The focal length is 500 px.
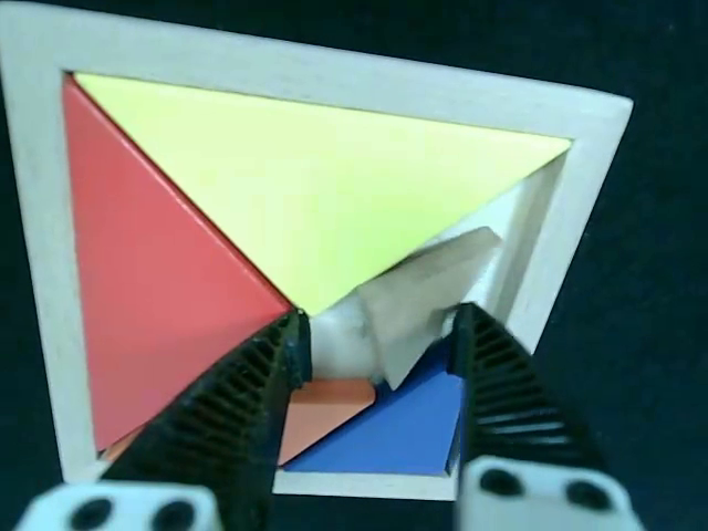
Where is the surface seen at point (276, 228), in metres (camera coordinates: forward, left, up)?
(0.113, 0.016, 0.007)

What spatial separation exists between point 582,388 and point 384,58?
0.382 ft

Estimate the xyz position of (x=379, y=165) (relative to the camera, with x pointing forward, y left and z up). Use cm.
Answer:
(10.9, -0.7, 2.0)

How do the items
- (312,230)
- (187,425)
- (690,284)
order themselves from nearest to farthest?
(187,425) < (312,230) < (690,284)

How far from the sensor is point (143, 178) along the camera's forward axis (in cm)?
10.4

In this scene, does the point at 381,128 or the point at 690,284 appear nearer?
the point at 381,128

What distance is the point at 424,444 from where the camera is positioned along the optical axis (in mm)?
150

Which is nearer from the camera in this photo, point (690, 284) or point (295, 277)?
point (295, 277)

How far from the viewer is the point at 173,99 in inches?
3.83

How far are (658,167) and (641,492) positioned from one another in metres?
0.13

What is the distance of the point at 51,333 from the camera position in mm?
119

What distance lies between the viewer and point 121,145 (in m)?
0.10

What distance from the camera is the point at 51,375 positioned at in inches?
4.93

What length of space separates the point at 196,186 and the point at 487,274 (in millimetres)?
74

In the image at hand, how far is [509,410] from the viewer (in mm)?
92

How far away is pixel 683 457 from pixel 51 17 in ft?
0.73

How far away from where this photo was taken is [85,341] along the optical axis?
122 mm

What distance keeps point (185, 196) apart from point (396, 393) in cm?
7.7

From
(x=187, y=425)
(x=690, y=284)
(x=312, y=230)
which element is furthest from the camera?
(x=690, y=284)

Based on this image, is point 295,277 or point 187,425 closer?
point 187,425

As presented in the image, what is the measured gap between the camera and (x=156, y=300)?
0.12 m

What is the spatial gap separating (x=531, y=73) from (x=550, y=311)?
0.210 ft

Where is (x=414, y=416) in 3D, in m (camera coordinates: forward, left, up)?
(0.143, -0.019, -0.045)
